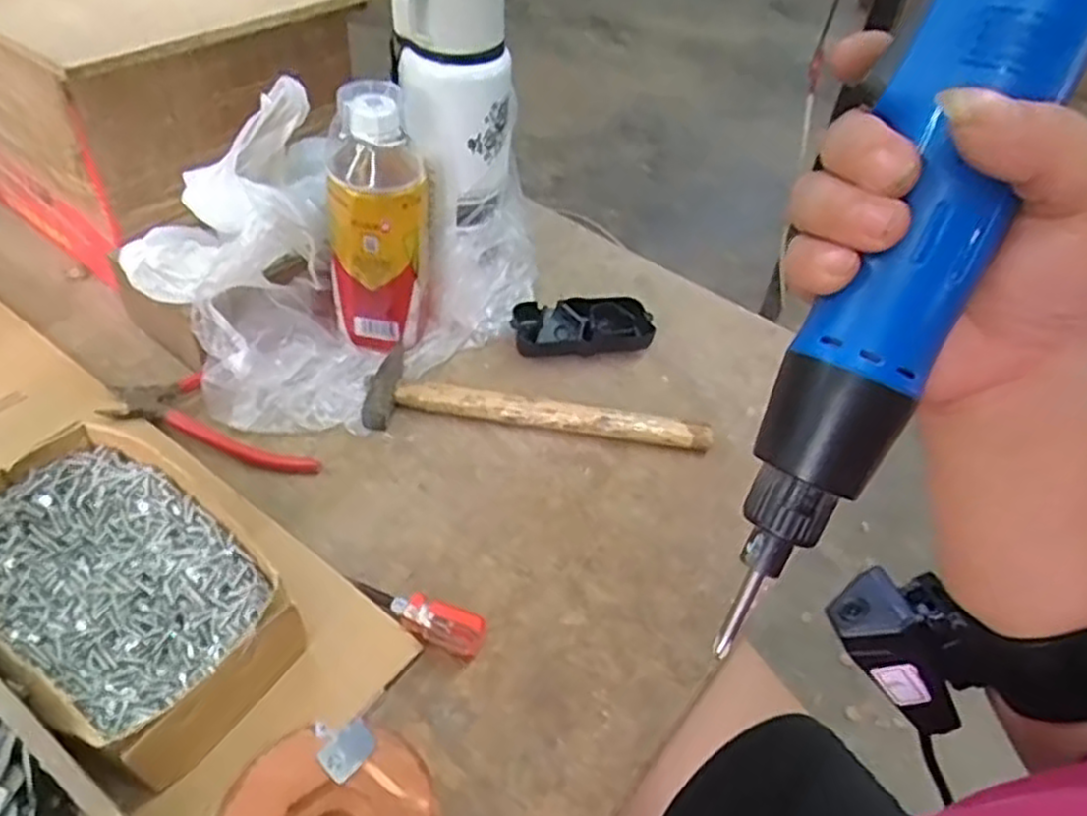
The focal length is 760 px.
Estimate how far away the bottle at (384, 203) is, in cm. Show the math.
Edges: (377, 93), (377, 351)
True size ≈ 18.2 cm
Apparent size = 351 − 93 = 258 px
Depth = focal length × true size ÷ apparent size = 760 × 18.2 ÷ 258 = 53.6 cm
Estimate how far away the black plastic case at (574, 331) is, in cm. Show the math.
Edges: (511, 327), (654, 324)
True size ≈ 11.3 cm
Apparent size = √((654 − 511)² + (327 − 324)²) = 143 px
Depth = focal length × true size ÷ apparent size = 760 × 11.3 ÷ 143 = 60.1 cm
